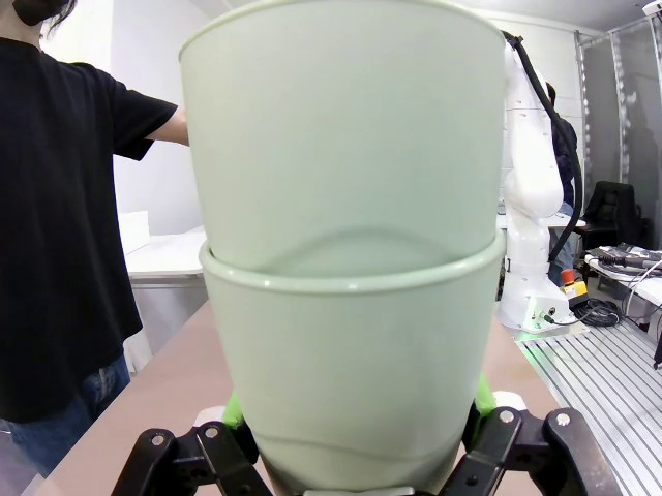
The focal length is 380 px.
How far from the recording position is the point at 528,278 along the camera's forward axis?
0.836 m

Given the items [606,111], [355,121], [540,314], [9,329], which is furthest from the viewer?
[606,111]

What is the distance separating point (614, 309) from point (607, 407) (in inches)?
18.68

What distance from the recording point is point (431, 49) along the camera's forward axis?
0.191 feet

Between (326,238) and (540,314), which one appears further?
(540,314)

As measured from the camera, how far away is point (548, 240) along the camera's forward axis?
0.825 metres

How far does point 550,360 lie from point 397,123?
0.849 metres

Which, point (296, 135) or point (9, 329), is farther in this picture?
point (9, 329)

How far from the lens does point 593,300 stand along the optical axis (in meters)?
0.930

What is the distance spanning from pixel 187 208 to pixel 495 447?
276.9 cm

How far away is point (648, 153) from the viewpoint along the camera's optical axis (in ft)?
8.171

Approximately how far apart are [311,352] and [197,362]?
1.784 feet

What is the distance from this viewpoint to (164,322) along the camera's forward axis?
2.200 meters

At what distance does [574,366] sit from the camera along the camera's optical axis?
26.46 inches

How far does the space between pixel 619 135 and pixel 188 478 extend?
13.812 ft

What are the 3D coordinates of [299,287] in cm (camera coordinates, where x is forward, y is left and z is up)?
(7.1, 0.6, -0.6)

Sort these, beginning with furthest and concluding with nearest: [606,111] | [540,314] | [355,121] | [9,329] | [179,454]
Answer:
[606,111] → [540,314] → [9,329] → [179,454] → [355,121]

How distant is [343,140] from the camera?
6.2 centimetres

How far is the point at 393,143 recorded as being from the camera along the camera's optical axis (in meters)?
0.063

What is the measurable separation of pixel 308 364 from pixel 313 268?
0.071 ft

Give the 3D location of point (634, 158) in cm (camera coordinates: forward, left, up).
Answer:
(267.2, -291.6, 92.3)

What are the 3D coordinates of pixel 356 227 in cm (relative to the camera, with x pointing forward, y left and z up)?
(6.8, -0.5, 0.5)

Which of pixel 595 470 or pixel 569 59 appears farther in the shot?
pixel 569 59
